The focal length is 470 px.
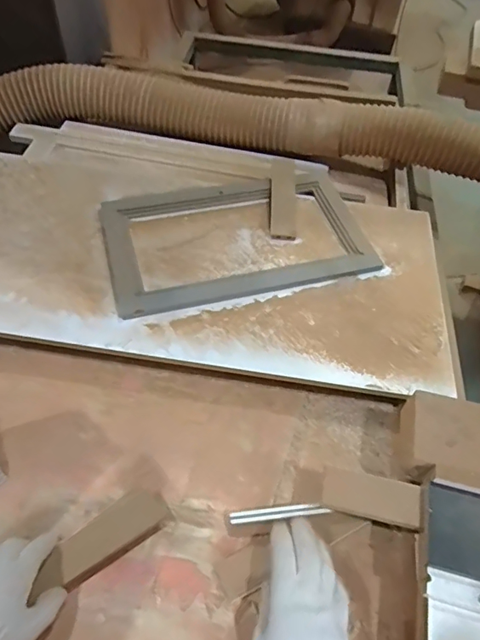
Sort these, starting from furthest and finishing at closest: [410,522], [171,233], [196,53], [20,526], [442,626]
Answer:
[196,53] > [171,233] > [20,526] > [410,522] > [442,626]

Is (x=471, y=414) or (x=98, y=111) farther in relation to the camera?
(x=98, y=111)

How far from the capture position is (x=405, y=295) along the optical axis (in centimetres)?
75.2

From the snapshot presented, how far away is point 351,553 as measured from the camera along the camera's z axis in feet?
1.870

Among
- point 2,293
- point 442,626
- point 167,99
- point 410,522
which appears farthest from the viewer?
point 167,99

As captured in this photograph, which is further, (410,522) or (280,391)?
(280,391)

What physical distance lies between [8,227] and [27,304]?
18.3 centimetres

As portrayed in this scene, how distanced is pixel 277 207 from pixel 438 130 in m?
0.344

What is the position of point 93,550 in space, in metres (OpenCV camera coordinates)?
(-0.167, 0.262, 0.540)

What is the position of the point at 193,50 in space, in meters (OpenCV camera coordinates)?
(-0.151, -0.875, 1.539)

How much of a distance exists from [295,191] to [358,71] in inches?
35.44

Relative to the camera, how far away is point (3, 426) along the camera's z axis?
64.2 cm

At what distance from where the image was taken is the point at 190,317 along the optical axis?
2.301ft

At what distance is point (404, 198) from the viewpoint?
94.1cm

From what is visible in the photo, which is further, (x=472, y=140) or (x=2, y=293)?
(x=472, y=140)

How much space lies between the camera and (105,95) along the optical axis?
1037 millimetres

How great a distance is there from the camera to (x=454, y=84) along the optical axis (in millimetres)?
1075

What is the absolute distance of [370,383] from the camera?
25.67 inches

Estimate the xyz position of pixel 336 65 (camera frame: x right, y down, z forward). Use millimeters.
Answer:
(322, -851, 1581)

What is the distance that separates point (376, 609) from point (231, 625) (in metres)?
0.166

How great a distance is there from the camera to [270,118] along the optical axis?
3.320 ft

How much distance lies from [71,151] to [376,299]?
26.73 inches

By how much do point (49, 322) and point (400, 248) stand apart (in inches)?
23.14
